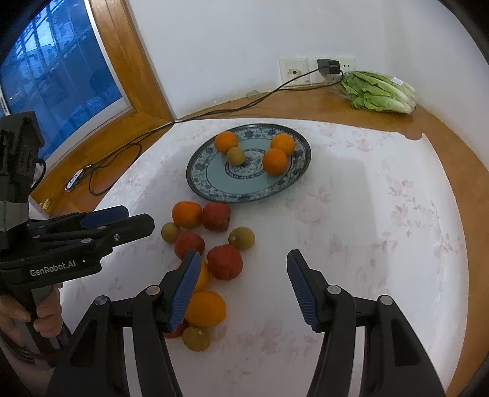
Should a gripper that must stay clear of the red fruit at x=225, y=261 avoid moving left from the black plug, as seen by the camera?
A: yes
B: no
A
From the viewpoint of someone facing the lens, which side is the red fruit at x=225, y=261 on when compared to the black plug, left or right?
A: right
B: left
A
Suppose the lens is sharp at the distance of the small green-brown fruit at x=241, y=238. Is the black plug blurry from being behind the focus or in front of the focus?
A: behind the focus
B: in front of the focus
A
